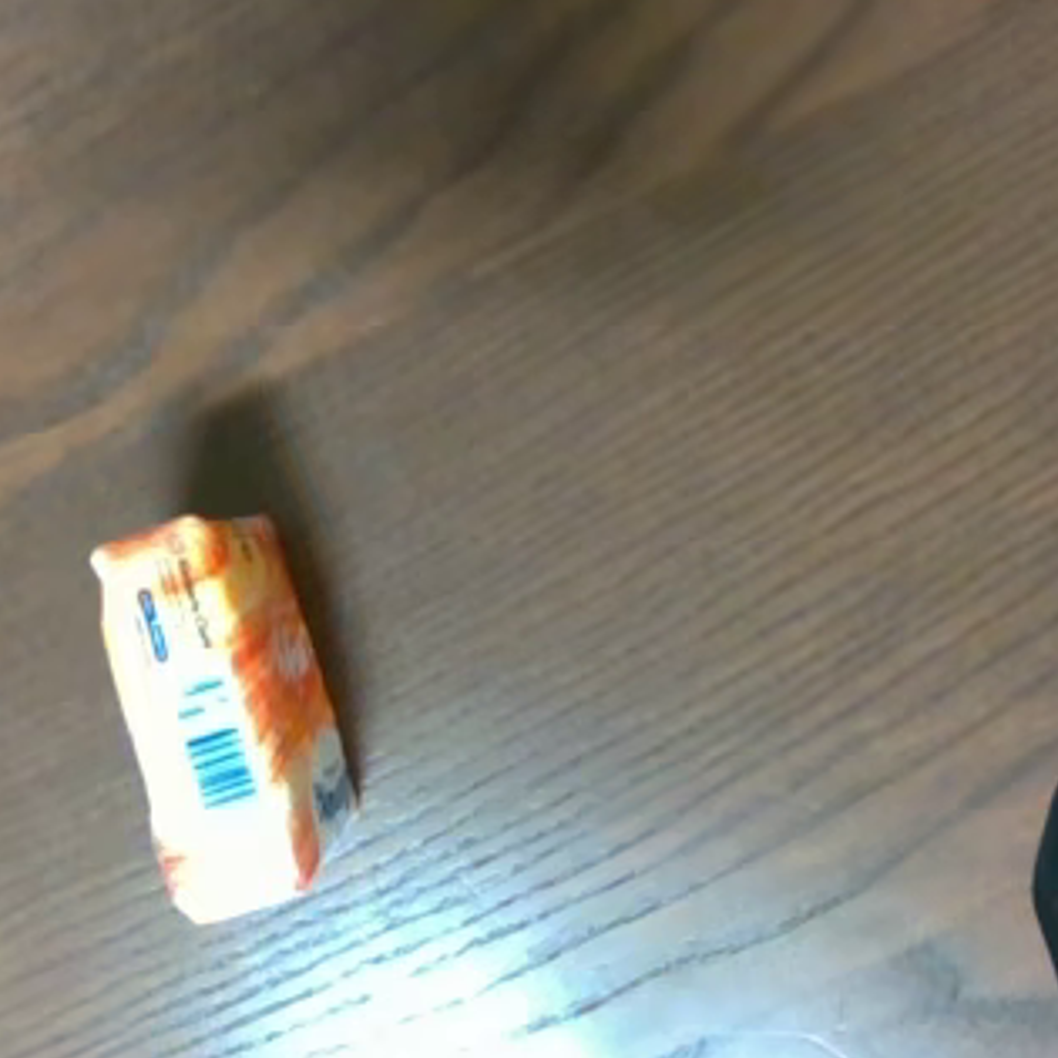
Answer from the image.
Q: What distance separates the small orange tissue pack from the camera?
A: 20.5 cm
Q: How much length does the small orange tissue pack have?
A: 7.4 cm
